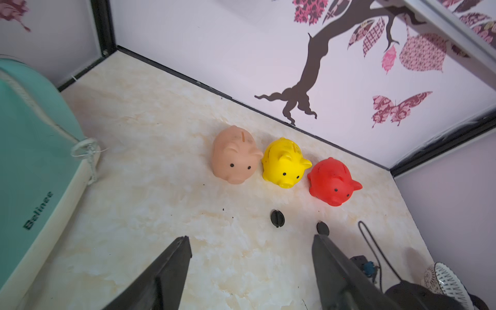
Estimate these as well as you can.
Straight-line distance, gripper fingertips to the yellow piggy bank? I need it in cm. No need to be exact. Write numbers in words.
thirty-one centimetres
